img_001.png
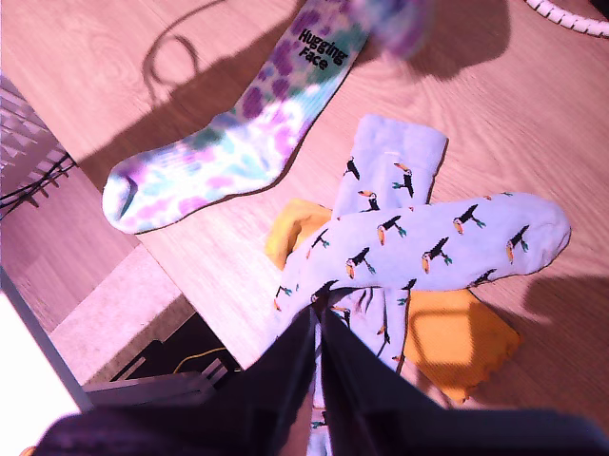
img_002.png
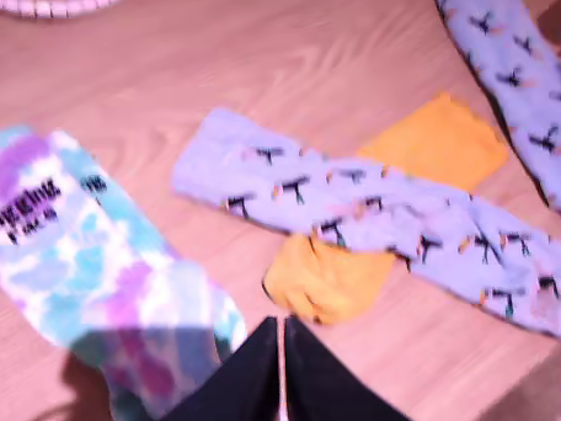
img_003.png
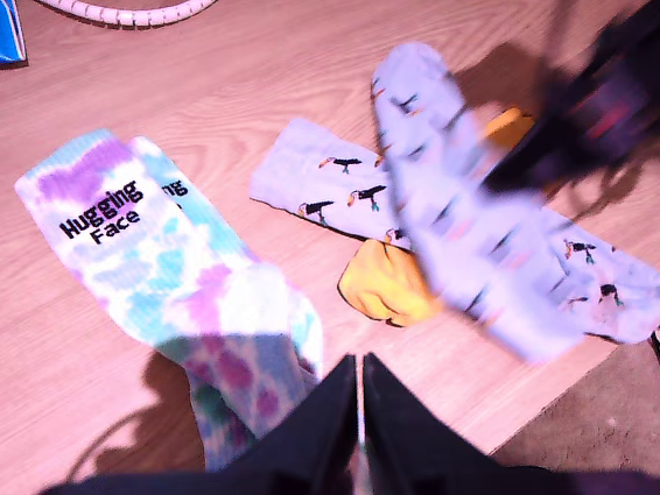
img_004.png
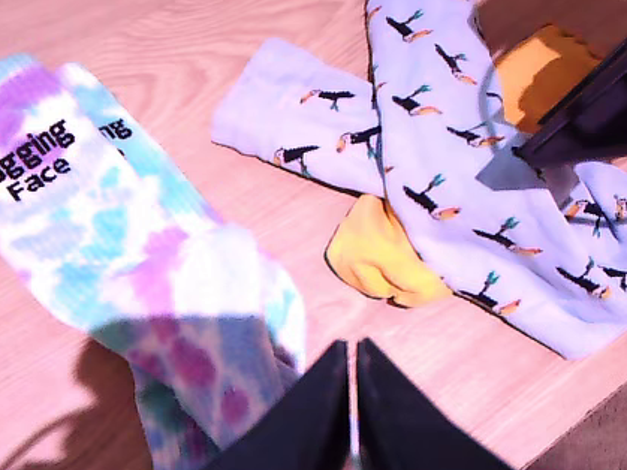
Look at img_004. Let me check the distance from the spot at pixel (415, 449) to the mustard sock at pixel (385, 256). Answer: 10 inches
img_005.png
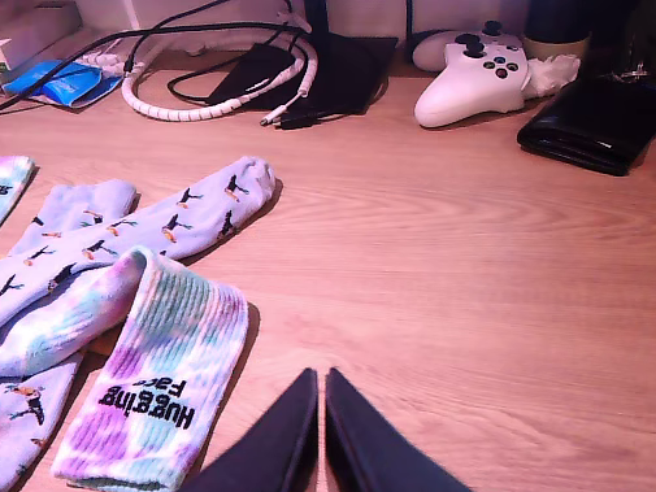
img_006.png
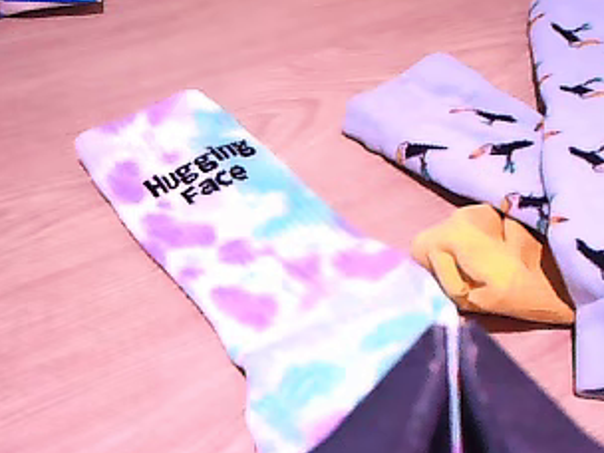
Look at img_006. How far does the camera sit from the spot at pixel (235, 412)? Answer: 14 inches
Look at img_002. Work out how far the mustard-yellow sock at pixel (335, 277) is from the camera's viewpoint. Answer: 14 inches
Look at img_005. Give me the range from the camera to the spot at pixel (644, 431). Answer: 12 inches
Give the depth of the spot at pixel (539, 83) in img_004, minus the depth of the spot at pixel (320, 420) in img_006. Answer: 3 inches
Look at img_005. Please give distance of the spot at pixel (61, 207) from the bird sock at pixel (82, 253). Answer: 5 inches
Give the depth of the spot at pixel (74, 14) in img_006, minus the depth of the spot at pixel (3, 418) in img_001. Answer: 8 inches
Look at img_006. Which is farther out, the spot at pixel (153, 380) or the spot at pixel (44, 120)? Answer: the spot at pixel (44, 120)
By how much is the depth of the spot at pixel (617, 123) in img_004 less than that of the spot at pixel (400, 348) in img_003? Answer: 4 inches
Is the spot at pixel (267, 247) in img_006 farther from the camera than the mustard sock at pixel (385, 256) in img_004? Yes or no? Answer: yes
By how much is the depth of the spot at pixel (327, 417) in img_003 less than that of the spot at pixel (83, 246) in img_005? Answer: 12 inches
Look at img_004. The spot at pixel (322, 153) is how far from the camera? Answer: 14 inches
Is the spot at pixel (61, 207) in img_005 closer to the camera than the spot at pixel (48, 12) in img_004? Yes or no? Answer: no
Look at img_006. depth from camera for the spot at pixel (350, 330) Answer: 14 inches
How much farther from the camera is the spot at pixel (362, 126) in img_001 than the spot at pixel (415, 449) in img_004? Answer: 12 inches
